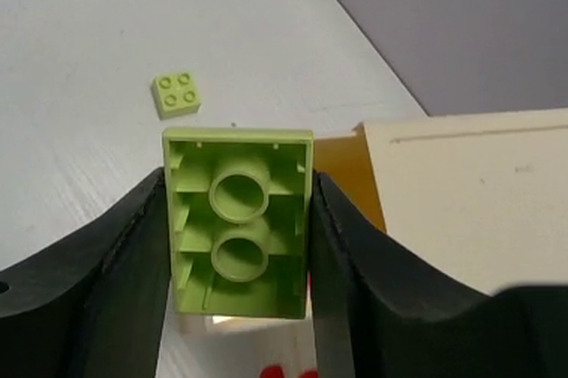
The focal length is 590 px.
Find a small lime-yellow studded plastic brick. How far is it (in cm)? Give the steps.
Location: (174, 90)
Endpoints: (154, 99), (198, 90)
Size in pixels = √((198 - 154)² + (99 - 90)²) = 45 px
Real size ≈ 3.6 cm
Depth = focal length · real size / size in pixels = 590 · 3.6 / 45 = 47.2 cm
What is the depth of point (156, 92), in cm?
48.1
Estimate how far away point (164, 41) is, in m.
0.513
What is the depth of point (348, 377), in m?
0.080
